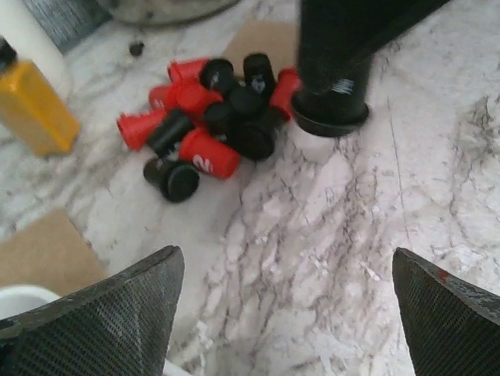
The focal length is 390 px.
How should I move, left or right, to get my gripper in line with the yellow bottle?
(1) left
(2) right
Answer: 1
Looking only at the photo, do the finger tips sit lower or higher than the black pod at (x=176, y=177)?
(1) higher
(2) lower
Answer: 2
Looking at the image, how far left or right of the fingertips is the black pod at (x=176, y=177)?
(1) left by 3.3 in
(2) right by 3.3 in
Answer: 1
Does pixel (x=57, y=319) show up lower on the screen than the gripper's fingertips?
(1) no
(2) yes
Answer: 2
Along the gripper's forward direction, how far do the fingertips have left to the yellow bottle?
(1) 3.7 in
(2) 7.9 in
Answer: 2
